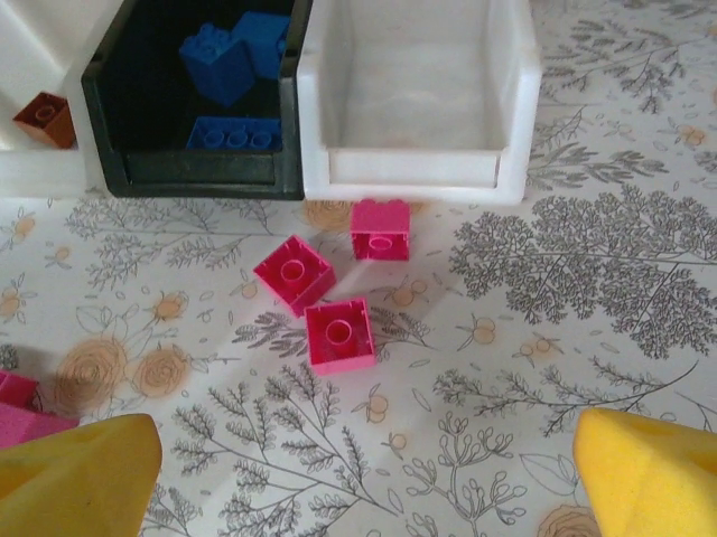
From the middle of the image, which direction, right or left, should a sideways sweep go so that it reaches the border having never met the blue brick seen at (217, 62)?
Right

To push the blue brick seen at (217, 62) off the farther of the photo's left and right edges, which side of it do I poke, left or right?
Left

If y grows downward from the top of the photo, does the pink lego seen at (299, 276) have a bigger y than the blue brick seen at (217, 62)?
Yes

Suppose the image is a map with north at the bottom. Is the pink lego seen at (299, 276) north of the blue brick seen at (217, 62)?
Yes

